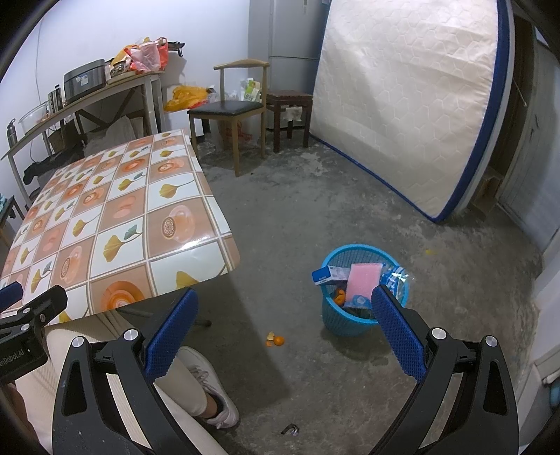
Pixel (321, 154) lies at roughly 151 cm from the camera.
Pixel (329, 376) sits 49 cm from the camera.
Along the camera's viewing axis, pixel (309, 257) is 79 cm out.
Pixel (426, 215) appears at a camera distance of 104 cm.
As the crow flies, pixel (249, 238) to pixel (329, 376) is 58 cm.
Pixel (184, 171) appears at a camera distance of 33 cm.
